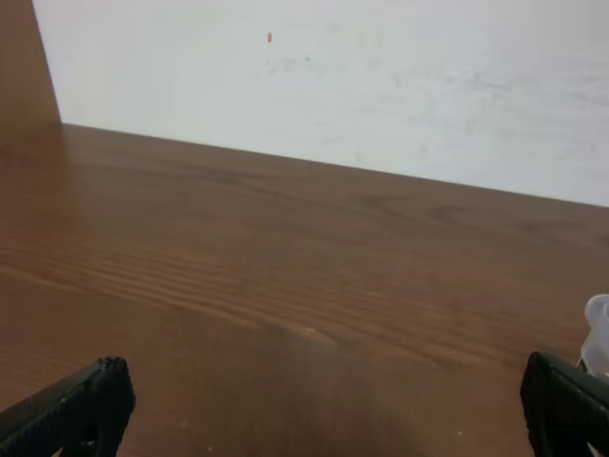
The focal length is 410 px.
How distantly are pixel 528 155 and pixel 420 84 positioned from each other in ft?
0.592

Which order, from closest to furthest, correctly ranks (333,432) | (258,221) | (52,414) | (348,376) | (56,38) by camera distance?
(52,414) < (333,432) < (348,376) < (258,221) < (56,38)

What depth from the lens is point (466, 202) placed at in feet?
1.806

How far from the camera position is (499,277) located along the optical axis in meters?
0.411

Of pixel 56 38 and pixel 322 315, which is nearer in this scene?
pixel 322 315

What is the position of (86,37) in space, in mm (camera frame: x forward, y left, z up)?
(620, 324, 285)

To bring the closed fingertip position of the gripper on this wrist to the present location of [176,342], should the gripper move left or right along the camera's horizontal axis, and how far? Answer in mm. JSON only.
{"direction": "left", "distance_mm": 98}

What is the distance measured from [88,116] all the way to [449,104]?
22.43 inches

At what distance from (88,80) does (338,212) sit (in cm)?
46.2

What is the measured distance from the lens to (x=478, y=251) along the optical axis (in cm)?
44.8

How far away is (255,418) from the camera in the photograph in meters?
0.265

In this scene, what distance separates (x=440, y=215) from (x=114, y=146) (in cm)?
48.5

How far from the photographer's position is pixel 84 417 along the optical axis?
0.079 m

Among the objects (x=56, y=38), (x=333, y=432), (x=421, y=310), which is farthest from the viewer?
(x=56, y=38)

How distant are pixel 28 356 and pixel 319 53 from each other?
18.55 inches

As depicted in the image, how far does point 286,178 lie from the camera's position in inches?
22.64

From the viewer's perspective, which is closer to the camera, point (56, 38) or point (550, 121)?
point (550, 121)

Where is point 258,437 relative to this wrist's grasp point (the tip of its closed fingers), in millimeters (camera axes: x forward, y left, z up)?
(159, 31, -95)

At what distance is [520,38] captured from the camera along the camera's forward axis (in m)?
0.494

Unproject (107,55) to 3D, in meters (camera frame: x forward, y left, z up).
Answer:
(0.627, 0.297, 0.261)

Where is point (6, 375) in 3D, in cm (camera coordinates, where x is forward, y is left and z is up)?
(28.0, 19.9, -9.8)

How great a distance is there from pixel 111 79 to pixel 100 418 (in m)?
0.673

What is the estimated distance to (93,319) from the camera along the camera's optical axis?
1.078ft

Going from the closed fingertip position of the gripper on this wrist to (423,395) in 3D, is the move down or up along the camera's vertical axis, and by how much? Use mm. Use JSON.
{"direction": "down", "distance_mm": 84}

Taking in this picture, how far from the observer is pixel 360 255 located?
1.406 ft

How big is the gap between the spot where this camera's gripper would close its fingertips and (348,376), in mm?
216

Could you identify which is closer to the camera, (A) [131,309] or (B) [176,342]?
(B) [176,342]
